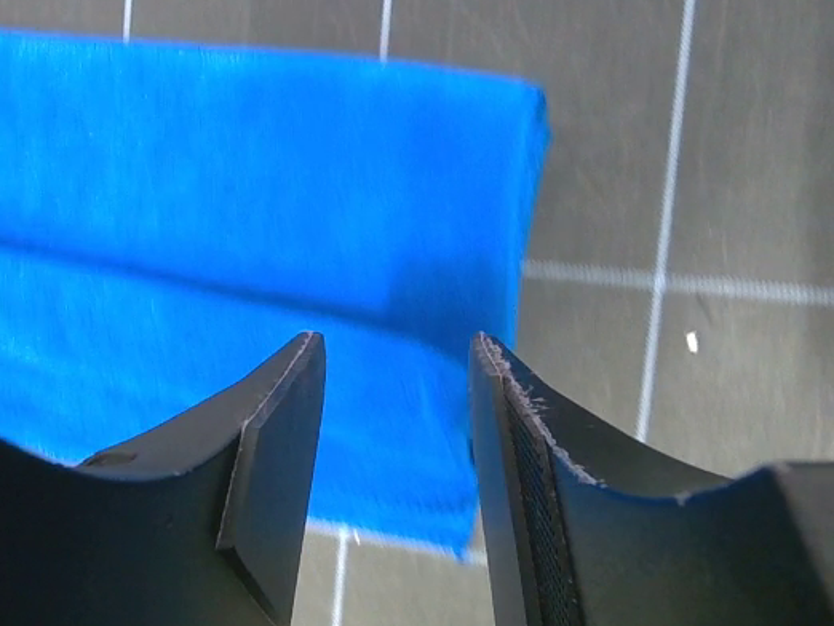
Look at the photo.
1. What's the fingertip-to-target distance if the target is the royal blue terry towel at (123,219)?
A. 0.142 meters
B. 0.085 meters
A.
